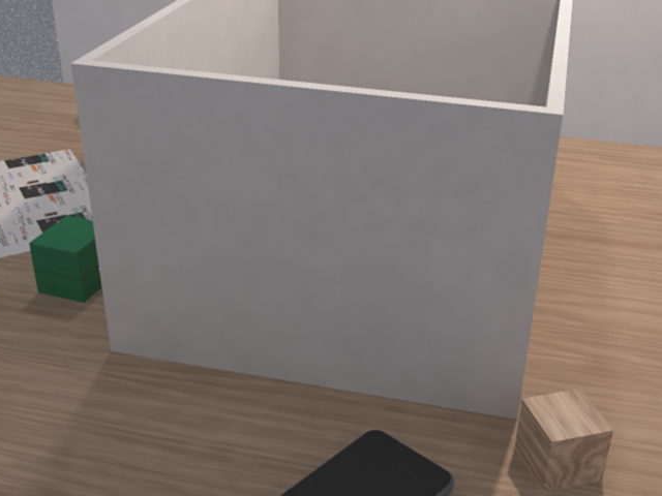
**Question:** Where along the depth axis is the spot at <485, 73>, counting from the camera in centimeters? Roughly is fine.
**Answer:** roughly 88cm

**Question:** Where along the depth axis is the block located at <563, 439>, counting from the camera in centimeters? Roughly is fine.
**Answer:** roughly 52cm

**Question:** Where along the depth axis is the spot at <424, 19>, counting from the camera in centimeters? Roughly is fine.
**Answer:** roughly 87cm

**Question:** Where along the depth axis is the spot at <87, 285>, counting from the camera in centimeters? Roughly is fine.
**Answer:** roughly 71cm

